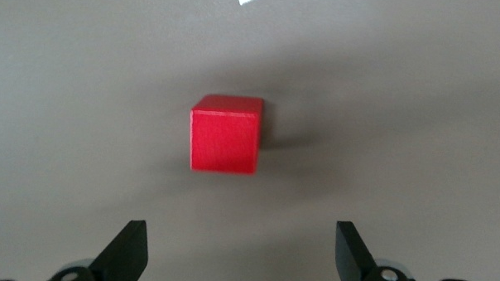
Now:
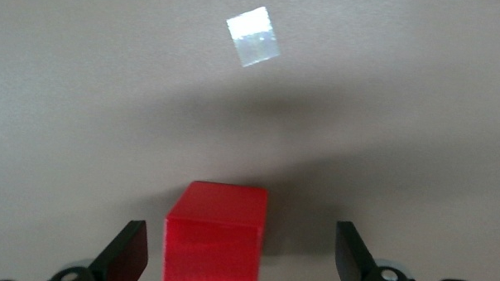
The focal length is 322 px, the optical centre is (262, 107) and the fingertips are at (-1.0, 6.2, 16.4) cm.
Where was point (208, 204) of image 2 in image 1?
[220, 105]
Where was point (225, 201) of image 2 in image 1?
[232, 103]
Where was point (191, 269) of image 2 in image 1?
[210, 146]
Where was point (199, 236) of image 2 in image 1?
[215, 122]
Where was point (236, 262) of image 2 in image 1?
[241, 140]
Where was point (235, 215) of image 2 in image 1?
[239, 110]
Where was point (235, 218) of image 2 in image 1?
[240, 111]
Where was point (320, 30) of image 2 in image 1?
out of view
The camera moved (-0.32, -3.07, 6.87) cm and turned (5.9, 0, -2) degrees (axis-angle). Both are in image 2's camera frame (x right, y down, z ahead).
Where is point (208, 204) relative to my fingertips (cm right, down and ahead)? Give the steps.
Match in image 1: (220, 105)
Lens distortion: small
Without the rotation = (220, 105) rotated by (-5.9, 0, 2) degrees = (219, 137)
Shift in y = 137 - 204 = -67 px
Pixels from centre = 137 - 107 = 30 px
Depth = (focal length * move down - pixels from centre * move ahead) / shift = (322 * (-3.07) - 30 * 6.87) / (-67) = (-988.54 - 206.1) / (-67) = -1194.64 / (-67) = 17.8 cm
Right of the camera = (x - centre x) * depth / focal length = (208 - 262) * 17.8 / 322 = -3.0 cm
Down from the camera = (y - centre y) * depth / focal length = (204 - 107) * 17.8 / 322 = 5.4 cm
From the fingertips = (right, down, depth) - fingertips = (-3.0, 5.4, 17.8) - (-1.0, 6.2, 16.4) = (-2.0, -0.8, 1.4) cm
Between the fingers? no
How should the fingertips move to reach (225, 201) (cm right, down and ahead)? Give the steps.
Match in image 1: (232, 103)
Lens distortion: small
Without the rotation = (232, 103) rotated by (-5.9, 0, 2) degrees = (231, 135)
Shift in y = 135 - 201 = -66 px
Pixels from centre = 135 - 107 = 28 px
Depth = (focal length * move down - pixels from centre * move ahead) / shift = (322 * (-3.07) - 28 * 6.87) / (-66) = (-988.54 - 192.36) / (-66) = -1180.9 / (-66) = 17.9 cm
Right of the camera = (x - centre x) * depth / focal length = (225 - 262) * 17.9 / 322 = -2.1 cm
Down from the camera = (y - centre y) * depth / focal length = (201 - 107) * 17.9 / 322 = 5.2 cm
From the fingertips = (right, down, depth) - fingertips = (-2.1, 5.2, 17.9) - (-1.0, 6.2, 16.4) = (-1.1, -1.0, 1.5) cm
Between the fingers? no
